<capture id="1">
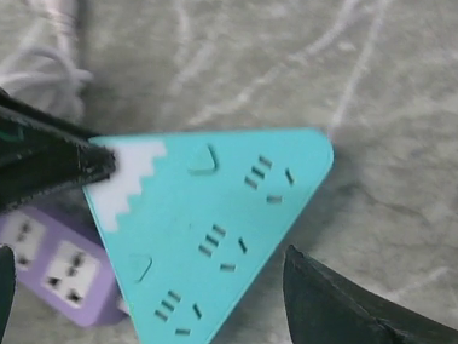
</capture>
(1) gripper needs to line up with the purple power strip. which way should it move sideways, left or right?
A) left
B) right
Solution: A
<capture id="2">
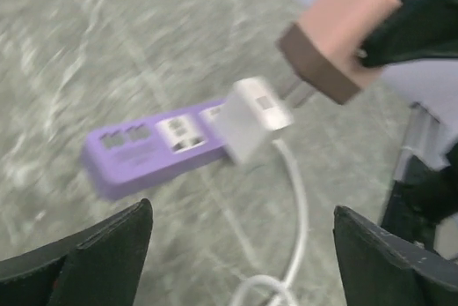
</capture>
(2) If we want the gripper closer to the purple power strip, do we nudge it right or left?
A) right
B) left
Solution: B
